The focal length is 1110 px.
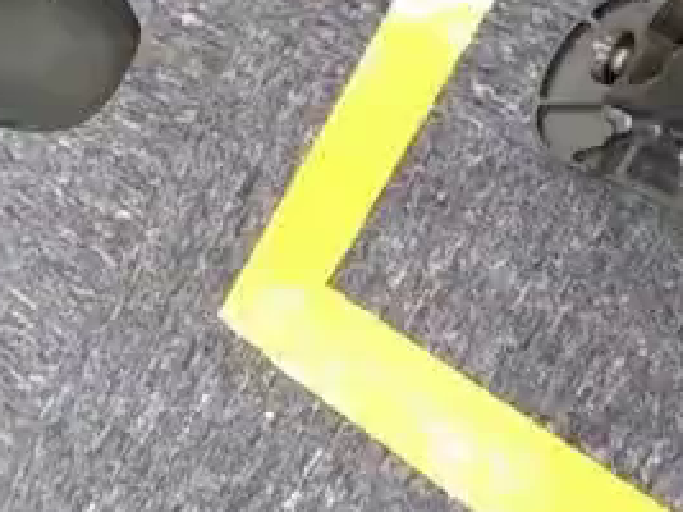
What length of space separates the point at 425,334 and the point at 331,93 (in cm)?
17.3

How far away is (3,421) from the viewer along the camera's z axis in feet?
2.639

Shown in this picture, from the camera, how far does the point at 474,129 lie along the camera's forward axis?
0.682 meters

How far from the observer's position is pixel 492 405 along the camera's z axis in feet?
2.097

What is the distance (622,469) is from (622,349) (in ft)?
0.207

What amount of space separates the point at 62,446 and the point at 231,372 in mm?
151

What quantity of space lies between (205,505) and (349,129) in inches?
10.17

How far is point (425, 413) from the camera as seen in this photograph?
65.6 cm

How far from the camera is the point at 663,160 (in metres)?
0.616

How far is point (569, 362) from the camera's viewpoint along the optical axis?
62.5 cm

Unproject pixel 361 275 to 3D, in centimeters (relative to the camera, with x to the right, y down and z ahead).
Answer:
(1.0, 1.3, 69.5)

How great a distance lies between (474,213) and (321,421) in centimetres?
15.3

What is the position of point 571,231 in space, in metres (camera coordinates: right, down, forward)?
(0.122, -0.011, 0.641)

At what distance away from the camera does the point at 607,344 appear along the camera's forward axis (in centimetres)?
61.9

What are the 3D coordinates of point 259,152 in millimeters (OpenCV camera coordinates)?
(-57, -68, 750)

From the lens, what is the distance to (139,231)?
0.785 metres

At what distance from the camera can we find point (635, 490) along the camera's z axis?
0.595 m

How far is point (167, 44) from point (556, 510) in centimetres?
42.5
